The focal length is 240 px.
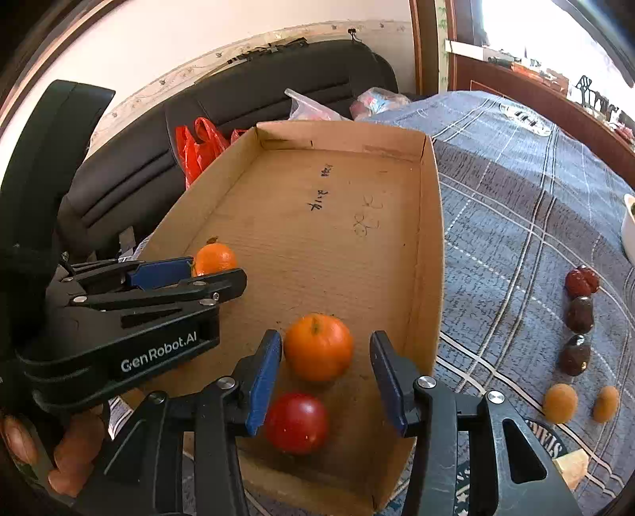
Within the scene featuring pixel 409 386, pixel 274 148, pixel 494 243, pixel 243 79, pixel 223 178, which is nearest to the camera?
pixel 409 386

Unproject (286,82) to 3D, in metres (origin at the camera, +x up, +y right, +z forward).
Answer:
(0.786, -0.153, 0.775)

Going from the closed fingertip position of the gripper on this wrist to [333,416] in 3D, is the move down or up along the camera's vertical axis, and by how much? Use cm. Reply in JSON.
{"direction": "down", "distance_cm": 4.1}

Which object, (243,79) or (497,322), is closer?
(497,322)

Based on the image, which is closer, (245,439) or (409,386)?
(409,386)

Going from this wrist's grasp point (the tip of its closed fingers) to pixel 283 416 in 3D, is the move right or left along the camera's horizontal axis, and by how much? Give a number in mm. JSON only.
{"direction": "left", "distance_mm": 19}

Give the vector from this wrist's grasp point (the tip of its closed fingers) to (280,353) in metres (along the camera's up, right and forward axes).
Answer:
(-0.003, -0.022, -0.014)

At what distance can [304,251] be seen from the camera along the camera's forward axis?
17.8cm

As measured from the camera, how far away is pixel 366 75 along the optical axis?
2.691 ft

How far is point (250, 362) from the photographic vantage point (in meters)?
0.09

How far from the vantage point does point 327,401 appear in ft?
0.40

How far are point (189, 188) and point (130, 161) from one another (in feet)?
3.17

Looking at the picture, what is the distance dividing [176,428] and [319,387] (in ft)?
0.27

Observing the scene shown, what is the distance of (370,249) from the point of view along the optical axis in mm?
173

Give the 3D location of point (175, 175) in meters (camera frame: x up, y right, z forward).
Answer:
(0.399, -0.605, 0.808)

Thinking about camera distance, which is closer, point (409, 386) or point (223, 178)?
point (409, 386)

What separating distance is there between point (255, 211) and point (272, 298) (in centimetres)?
9.3

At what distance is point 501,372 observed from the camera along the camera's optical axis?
114 mm

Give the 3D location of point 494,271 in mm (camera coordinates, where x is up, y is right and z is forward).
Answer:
(2, 129, 153)

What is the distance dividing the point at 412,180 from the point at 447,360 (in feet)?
0.55

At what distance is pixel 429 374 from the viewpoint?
94 millimetres

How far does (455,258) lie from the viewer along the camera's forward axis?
16.5cm

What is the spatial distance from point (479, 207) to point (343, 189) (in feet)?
0.43

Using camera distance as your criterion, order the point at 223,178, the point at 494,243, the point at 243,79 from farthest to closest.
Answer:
the point at 243,79
the point at 223,178
the point at 494,243

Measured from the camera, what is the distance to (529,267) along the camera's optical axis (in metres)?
0.15

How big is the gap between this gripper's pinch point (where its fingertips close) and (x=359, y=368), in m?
0.03

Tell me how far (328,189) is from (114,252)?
1154mm
